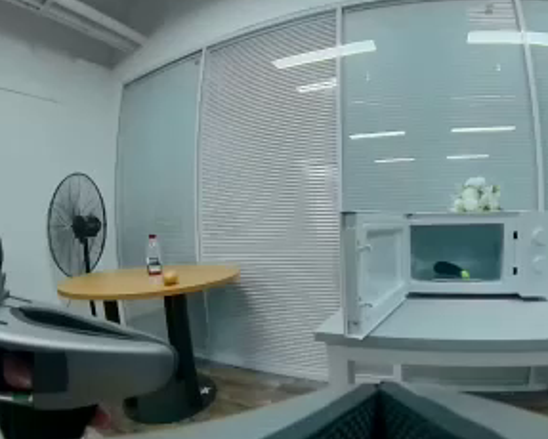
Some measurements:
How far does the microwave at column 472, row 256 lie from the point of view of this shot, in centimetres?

The distance between the lens and the microwave at column 472, row 256 is 81.9 cm.

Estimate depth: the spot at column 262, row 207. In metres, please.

From where the picture was taken, the spot at column 262, row 207 is about 1.882 m away.

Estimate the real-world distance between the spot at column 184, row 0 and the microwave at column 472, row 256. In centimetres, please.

The distance from the spot at column 184, row 0 to the microwave at column 472, row 256 is 306.6 cm.

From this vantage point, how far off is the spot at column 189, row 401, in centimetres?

The depth of the spot at column 189, row 401 is 153.0 cm.

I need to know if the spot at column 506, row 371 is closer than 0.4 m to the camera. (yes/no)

no

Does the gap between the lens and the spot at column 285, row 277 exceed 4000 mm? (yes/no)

no

